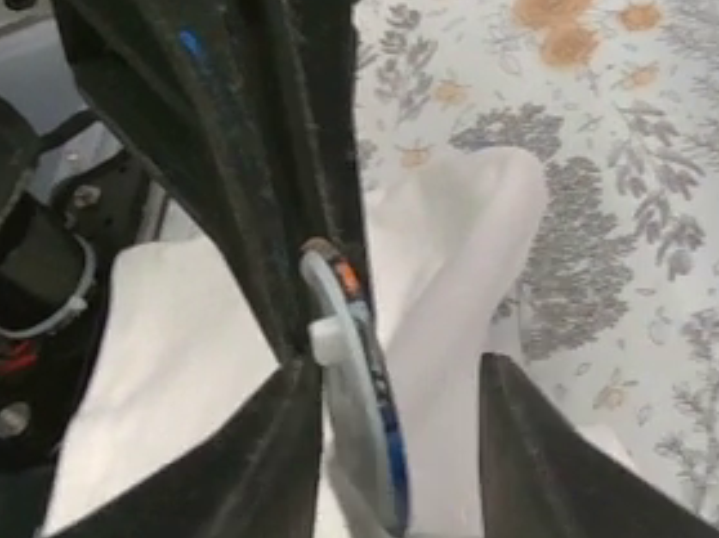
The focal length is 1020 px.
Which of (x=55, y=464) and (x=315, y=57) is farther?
(x=55, y=464)

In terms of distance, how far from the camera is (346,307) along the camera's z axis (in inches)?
5.78

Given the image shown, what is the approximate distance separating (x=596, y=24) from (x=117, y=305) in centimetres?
28.8

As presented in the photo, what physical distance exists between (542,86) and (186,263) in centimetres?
20.4

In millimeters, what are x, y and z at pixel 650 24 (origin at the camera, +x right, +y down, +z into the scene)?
(146, -123, 498)

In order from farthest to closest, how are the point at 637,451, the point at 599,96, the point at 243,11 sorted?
the point at 599,96
the point at 637,451
the point at 243,11

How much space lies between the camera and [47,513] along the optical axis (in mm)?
472

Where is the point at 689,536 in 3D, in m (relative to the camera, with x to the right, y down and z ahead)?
(0.027, 0.022, 0.081)

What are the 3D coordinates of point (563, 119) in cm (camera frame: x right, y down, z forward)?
(9.9, -7.2, 48.4)

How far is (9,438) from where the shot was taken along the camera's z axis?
509 mm

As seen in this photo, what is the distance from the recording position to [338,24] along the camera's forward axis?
0.146 m

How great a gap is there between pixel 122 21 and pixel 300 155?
4.5 centimetres

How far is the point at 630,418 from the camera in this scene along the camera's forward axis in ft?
1.219

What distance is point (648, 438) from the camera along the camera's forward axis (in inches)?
14.32

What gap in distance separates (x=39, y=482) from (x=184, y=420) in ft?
0.267

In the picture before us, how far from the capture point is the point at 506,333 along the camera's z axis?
42.0cm

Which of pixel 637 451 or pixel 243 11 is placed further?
pixel 637 451

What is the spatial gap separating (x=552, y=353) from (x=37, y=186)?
37.6cm

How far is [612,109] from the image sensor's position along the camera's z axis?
47.3cm

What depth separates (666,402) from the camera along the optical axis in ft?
1.211

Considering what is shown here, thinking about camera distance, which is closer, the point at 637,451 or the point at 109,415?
the point at 637,451

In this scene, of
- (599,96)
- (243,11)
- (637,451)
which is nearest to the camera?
(243,11)

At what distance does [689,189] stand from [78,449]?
0.302 meters
